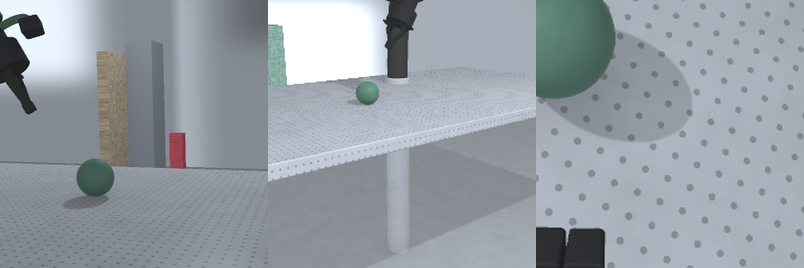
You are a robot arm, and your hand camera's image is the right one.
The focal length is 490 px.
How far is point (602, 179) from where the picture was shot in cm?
27.5

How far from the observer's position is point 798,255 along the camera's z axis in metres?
0.301

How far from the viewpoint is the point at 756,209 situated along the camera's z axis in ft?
0.981

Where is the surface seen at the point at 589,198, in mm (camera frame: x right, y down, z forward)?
(-45, 36, 271)

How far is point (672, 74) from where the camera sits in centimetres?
29.9

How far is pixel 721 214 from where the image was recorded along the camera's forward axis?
292mm

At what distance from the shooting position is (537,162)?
0.266m

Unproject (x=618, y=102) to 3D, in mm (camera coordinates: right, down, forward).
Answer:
(-30, -18, 286)

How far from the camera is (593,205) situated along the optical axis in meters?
0.271

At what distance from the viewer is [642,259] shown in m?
0.274

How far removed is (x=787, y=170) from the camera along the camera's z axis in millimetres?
309
